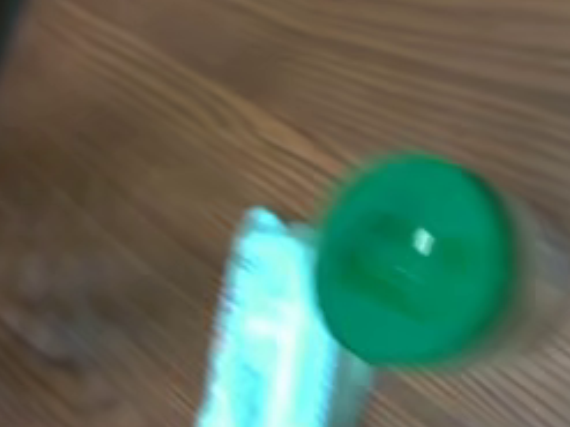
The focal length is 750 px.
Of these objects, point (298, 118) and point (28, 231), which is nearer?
point (298, 118)

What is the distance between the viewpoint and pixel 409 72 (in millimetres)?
329

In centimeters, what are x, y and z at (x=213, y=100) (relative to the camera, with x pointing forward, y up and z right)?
(39.6, 5.7, -3.3)

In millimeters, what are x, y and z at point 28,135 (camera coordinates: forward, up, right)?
(479, 45, -144)

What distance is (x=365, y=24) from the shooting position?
1.141 feet

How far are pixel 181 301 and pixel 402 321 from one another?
0.192 metres

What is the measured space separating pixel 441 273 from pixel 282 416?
12.7cm

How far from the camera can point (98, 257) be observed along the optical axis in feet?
1.399

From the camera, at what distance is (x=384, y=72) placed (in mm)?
337

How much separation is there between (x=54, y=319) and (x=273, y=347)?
0.555 ft

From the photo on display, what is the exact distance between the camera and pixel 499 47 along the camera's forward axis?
30.5 cm

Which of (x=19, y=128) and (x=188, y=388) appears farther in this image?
(x=19, y=128)

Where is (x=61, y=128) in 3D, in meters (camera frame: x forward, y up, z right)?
(0.462, 0.048, -0.122)

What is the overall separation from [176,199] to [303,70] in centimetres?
9.4

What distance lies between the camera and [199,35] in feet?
1.344

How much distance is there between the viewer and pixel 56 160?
0.460 m

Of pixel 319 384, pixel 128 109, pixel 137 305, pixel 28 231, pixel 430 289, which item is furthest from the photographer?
pixel 28 231

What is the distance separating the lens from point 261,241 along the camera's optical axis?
0.335 metres

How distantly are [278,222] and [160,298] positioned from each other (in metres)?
0.081

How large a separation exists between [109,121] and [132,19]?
0.188 feet

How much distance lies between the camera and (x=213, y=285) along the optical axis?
1.233 feet

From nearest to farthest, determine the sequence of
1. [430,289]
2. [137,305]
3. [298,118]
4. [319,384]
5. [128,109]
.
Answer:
[430,289]
[319,384]
[298,118]
[137,305]
[128,109]
